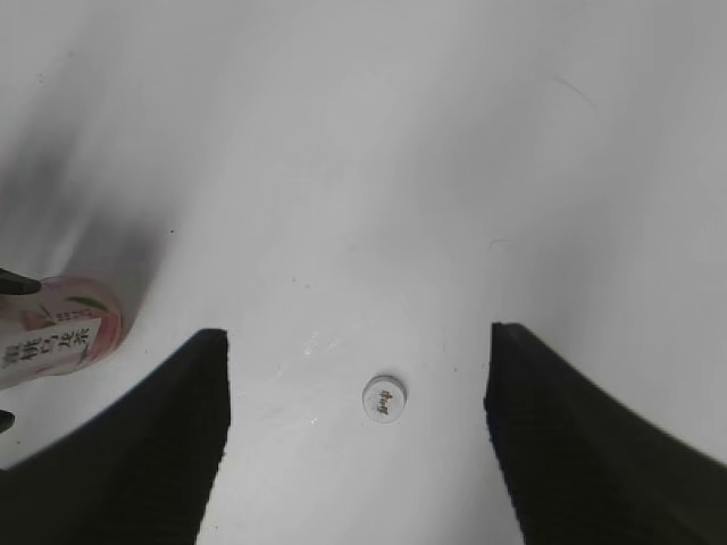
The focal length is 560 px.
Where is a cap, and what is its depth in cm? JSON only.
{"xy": [385, 397], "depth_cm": 38.7}
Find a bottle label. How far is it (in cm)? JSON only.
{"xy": [57, 334], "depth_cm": 31.8}
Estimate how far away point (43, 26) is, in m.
0.405
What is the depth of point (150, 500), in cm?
7.9
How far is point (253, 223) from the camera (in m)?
0.396
